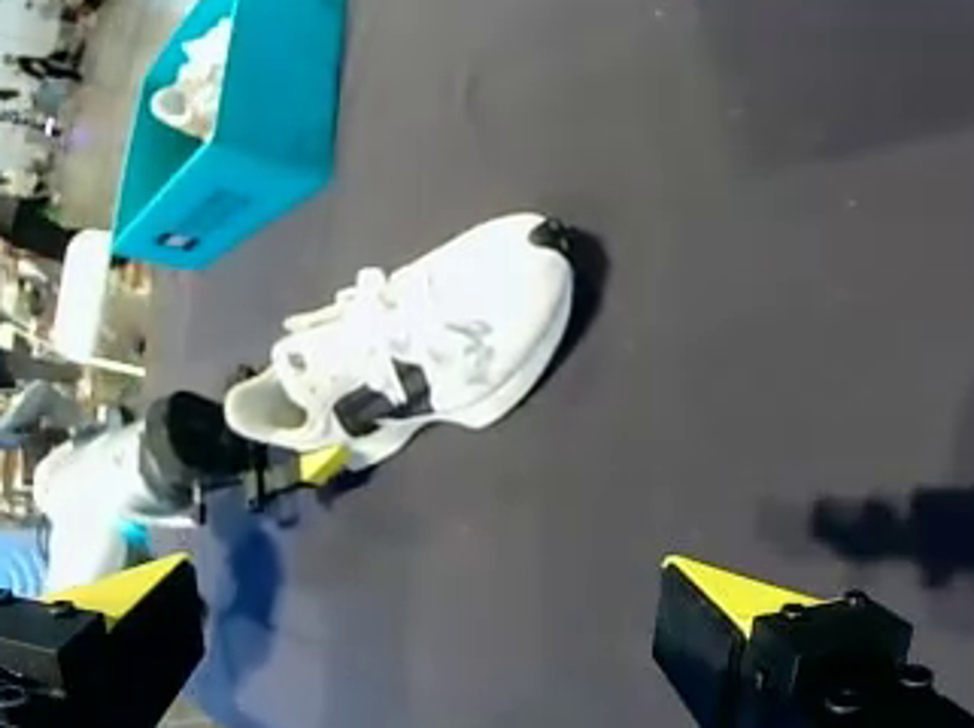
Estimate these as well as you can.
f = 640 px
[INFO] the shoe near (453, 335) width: 11.1 cm
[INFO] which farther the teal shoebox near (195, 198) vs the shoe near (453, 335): the teal shoebox
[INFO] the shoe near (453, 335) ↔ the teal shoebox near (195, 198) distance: 42.7 cm
